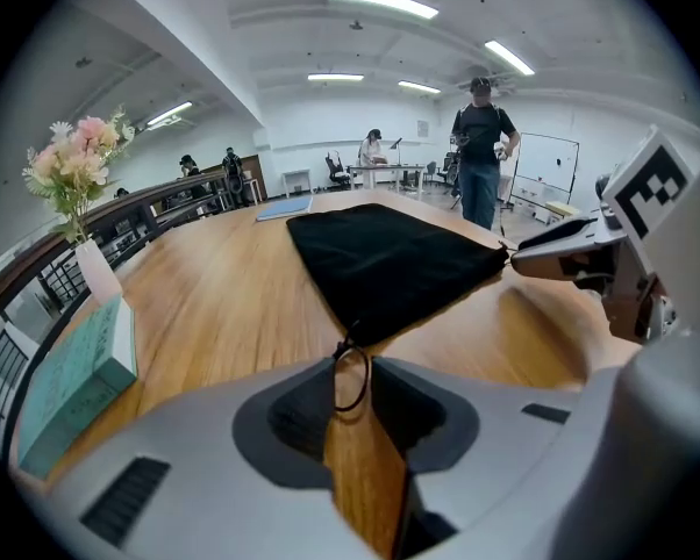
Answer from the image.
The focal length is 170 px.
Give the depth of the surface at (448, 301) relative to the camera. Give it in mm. Around 154 mm.
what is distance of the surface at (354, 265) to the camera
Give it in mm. 198 mm or so.
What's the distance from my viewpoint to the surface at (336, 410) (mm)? I'd estimate 92 mm.
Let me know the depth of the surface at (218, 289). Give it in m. Roughly 0.193 m.
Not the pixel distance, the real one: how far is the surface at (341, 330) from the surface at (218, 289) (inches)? Looks like 6.8 in.
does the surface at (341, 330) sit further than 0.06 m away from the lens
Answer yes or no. Yes.
